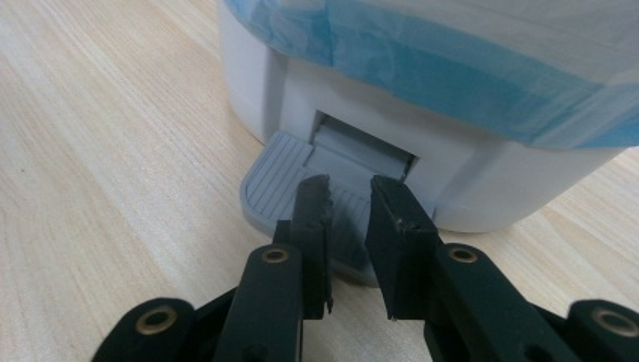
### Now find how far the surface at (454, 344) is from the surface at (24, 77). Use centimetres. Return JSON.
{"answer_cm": 19.4}

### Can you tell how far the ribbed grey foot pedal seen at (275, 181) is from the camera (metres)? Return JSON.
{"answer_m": 0.100}

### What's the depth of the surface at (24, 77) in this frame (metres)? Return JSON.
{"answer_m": 0.145}

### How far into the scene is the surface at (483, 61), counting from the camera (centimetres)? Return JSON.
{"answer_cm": 7.0}

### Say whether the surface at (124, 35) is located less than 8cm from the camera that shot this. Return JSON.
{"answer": false}

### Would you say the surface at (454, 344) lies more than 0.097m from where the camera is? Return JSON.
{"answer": false}

